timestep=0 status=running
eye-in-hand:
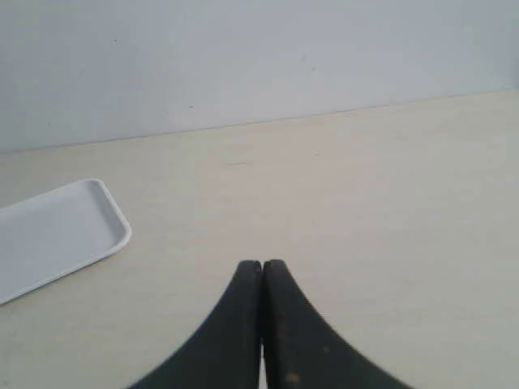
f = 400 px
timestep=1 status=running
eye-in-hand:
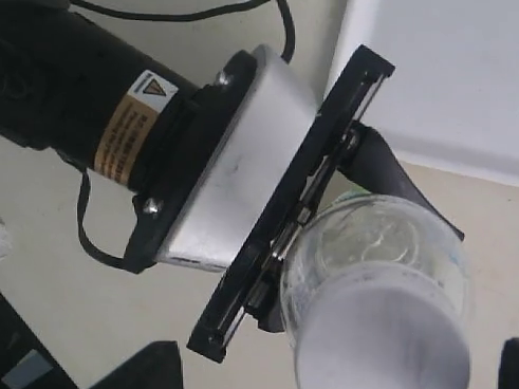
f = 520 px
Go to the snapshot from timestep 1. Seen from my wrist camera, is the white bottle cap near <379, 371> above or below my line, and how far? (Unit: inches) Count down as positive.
-0.6

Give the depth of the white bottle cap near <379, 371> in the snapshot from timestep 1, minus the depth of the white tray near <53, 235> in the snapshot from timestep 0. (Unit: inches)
-14.9

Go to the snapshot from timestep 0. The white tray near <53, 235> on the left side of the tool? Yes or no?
Yes.

